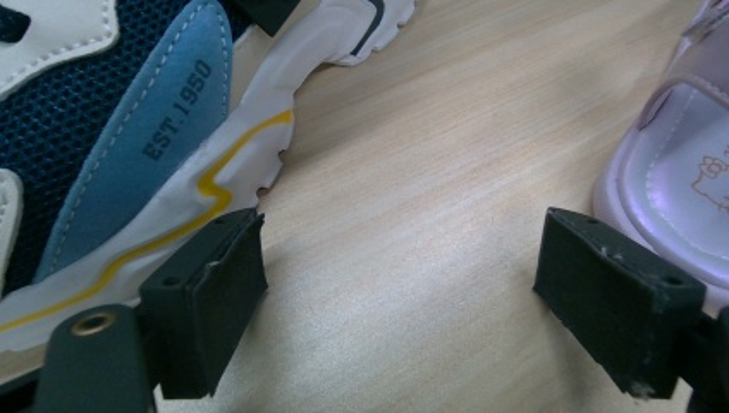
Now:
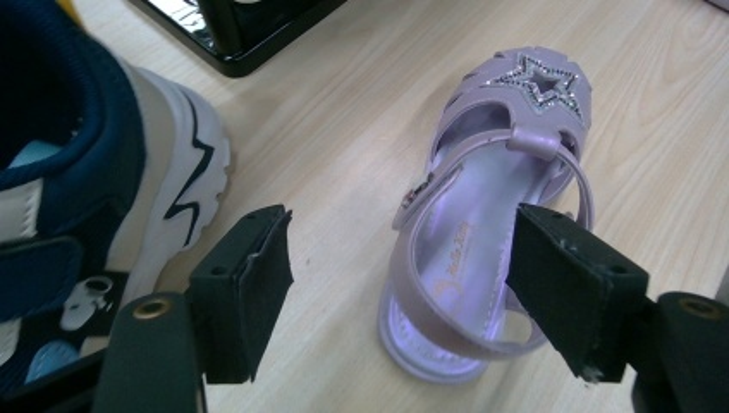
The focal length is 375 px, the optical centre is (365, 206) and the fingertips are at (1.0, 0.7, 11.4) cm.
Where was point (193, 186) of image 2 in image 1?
out of view
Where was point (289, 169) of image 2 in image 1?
[486, 25]
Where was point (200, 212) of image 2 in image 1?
[380, 24]
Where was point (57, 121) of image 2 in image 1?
out of view
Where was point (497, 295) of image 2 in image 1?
out of view
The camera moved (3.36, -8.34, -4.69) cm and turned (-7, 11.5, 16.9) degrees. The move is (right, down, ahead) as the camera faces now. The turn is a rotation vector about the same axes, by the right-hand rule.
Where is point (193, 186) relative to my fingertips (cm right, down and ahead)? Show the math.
Same point in image 1: out of view, so can't triangulate
Depth by eye ≈ 16.6 cm
Right of the camera = (x - centre x) * depth / focal length = (193 - 365) * 16.6 / 375 = -7.6 cm
Down from the camera = (y - centre y) * depth / focal length = (186 - 206) * 16.6 / 375 = -0.9 cm
Offset = (right, down, depth) - fingertips = (-7.6, -0.9, 16.6) - (1.0, 0.7, 11.4) = (-8.6, -1.6, 5.2) cm
Would the fingertips close on that exact spot? no
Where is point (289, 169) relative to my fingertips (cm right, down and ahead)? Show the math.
Same point in image 1: (486, 25)
Lens distortion: small
With the camera's turn undone = (486, 25) rotated by (7, -11.5, -16.9) degrees = (348, -46)
Parallax in y = -46 - 169 = -215 px
Pixels from centre = -46 - 206 = -252 px
Depth = (focal length * move down - pixels from centre * move ahead) / parallax = (375 * (-8.34) - (-252) * (-4.69)) / (-215) = (-3127.5 - 1181.88) / (-215) = -4309.38 / (-215) = 20.0 cm
Right of the camera = (x - centre x) * depth / focal length = (289 - 365) * 20.0 / 375 = -4.1 cm
Down from the camera = (y - centre y) * depth / focal length = (169 - 206) * 20.0 / 375 = -2.0 cm
Offset = (right, down, depth) - fingertips = (-4.1, -2.0, 20.0) - (1.0, 0.7, 11.4) = (-5.1, -2.7, 8.6) cm
Would the fingertips close on that exact spot? no
